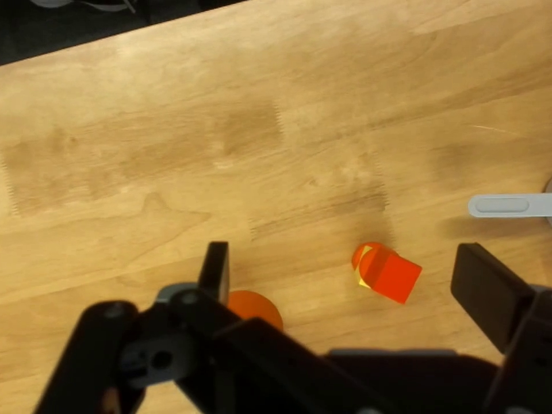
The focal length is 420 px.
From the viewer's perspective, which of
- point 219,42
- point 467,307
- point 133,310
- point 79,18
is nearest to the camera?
point 133,310

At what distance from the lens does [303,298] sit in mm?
409

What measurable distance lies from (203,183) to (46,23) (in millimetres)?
1026

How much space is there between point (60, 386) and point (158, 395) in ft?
1.211

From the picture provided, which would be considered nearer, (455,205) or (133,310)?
(133,310)

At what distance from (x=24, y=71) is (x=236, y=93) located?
0.204 metres

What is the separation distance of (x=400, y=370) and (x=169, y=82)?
1.200 feet

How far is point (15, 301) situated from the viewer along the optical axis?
1.330 ft

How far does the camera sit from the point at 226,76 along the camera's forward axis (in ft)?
1.308

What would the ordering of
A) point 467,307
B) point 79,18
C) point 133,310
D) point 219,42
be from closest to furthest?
point 133,310 → point 467,307 → point 219,42 → point 79,18

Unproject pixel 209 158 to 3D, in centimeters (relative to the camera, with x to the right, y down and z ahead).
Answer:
(-6.4, -4.7, 40.2)

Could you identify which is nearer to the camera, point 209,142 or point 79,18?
point 209,142

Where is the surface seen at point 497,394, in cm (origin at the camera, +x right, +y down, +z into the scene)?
(3.9, 3.3, 7.5)

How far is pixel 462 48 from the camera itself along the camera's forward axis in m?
0.400

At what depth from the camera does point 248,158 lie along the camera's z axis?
0.402 m

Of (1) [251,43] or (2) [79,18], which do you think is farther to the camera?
(2) [79,18]

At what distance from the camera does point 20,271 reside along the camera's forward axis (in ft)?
1.326

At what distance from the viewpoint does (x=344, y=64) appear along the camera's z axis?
15.73 inches

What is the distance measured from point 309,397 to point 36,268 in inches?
16.13

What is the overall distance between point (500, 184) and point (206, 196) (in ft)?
0.914

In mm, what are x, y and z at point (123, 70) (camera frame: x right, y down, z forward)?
(-145, -130, 397)

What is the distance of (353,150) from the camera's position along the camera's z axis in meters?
0.403

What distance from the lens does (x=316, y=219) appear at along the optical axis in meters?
0.406
